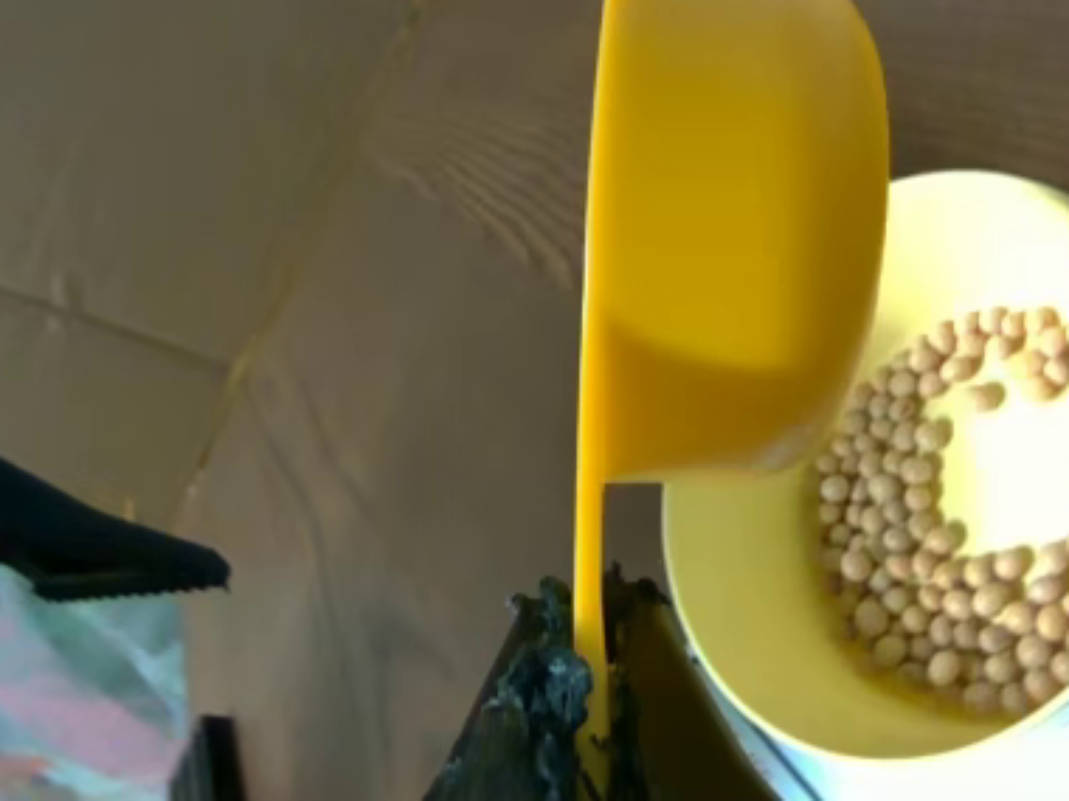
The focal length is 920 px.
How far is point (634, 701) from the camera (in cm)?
7.0
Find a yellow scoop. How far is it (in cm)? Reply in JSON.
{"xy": [744, 130], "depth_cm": 9.3}
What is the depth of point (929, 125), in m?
0.310
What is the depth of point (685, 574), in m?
0.214
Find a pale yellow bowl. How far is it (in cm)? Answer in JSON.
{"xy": [994, 243], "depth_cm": 19.3}
